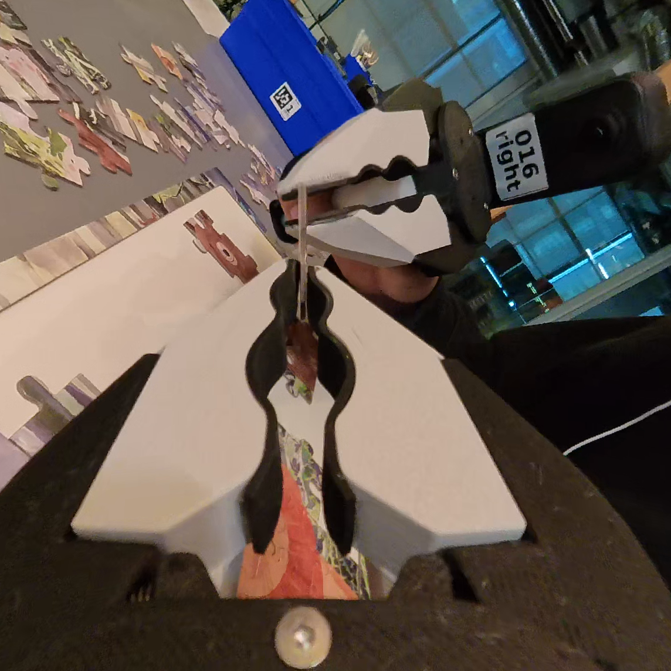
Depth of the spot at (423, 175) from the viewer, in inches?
9.2

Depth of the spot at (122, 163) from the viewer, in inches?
9.7

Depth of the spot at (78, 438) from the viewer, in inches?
3.0

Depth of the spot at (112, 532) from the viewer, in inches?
2.5

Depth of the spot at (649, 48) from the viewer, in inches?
135.4

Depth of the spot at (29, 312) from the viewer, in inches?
5.9

